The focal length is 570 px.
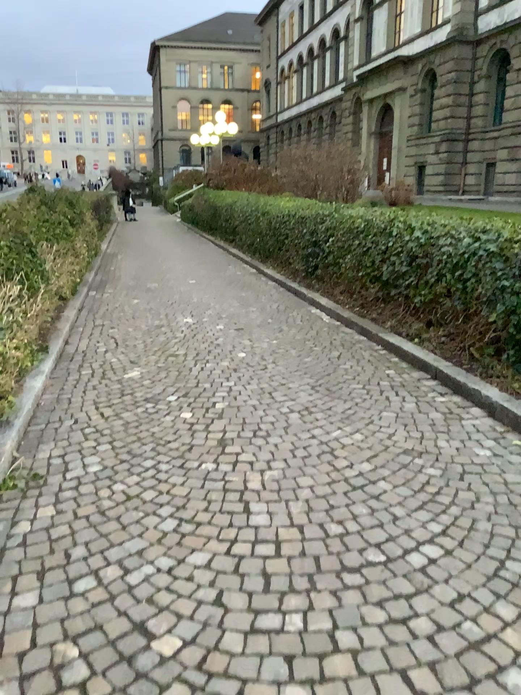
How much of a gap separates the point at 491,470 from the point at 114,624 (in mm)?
2076

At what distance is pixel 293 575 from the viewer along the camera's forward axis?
7.34 ft

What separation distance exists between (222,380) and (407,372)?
1.51 metres

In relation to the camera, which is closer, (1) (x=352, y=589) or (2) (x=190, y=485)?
(1) (x=352, y=589)

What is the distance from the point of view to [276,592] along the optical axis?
2145mm

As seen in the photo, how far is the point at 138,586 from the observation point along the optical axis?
218cm

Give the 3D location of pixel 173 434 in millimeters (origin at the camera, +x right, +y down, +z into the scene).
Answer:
(-529, 583, 3539)

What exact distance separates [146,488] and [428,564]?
140 centimetres

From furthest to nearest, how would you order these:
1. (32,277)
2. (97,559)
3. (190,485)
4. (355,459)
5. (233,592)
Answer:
(32,277)
(355,459)
(190,485)
(97,559)
(233,592)

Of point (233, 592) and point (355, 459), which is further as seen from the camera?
point (355, 459)

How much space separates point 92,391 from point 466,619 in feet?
10.2

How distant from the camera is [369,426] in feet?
12.0

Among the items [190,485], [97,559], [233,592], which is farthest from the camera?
[190,485]

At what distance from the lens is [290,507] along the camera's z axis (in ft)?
8.93

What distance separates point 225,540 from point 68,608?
2.24 feet

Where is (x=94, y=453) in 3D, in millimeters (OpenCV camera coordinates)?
(-951, 657, 3320)

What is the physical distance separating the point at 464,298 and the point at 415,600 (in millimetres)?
3195

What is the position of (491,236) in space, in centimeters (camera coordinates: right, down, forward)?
(191, -85, 472)

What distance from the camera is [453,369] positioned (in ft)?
14.7

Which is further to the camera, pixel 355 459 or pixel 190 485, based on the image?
pixel 355 459

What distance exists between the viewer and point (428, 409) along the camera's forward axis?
390 centimetres

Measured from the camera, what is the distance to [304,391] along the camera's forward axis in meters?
4.28

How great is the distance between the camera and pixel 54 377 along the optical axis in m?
4.69
